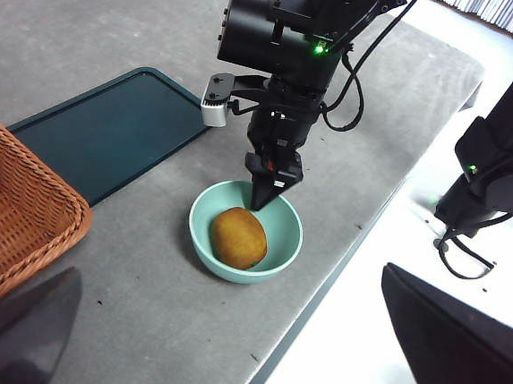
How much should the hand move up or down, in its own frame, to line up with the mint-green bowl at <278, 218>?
Move 133 millimetres down.

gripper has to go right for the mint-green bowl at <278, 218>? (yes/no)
Yes.

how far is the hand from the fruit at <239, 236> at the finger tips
approx 304 millimetres

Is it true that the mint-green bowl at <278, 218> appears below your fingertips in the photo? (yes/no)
No.

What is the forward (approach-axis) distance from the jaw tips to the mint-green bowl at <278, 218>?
309 millimetres along the approach axis.

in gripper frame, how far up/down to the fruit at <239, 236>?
The gripper should go 135 millimetres down.

